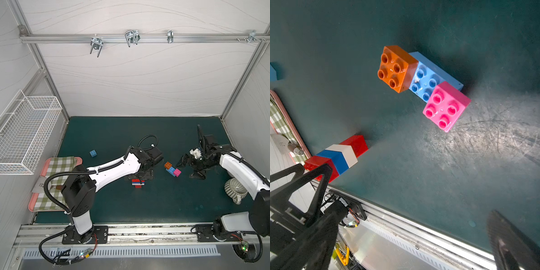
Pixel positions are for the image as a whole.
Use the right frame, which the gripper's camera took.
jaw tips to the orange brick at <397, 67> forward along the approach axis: 102 millimetres
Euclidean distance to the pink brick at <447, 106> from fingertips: 95 millimetres
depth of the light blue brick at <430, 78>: 160 millimetres
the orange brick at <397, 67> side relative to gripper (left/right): left
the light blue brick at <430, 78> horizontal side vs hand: right
